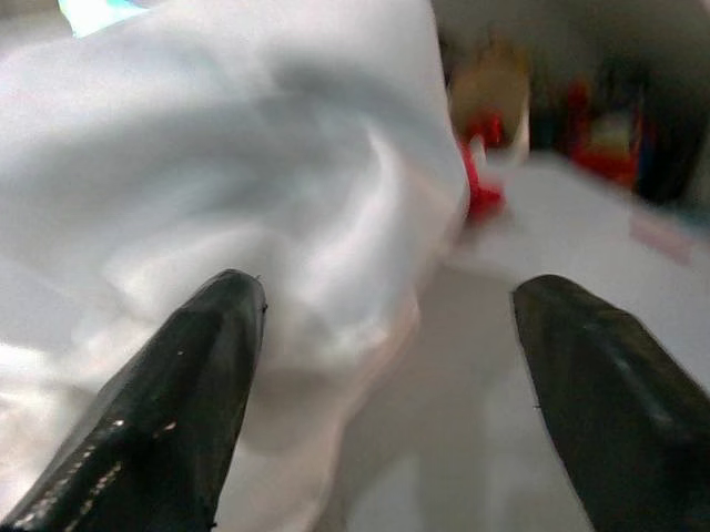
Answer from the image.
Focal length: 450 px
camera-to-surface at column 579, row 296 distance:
0.086 m
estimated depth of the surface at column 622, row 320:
0.074 m
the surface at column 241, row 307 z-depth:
0.084 m
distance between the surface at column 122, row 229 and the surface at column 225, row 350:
0.054 m
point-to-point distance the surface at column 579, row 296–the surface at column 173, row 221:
0.095 m
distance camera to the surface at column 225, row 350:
0.074 m
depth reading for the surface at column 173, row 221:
0.113 m
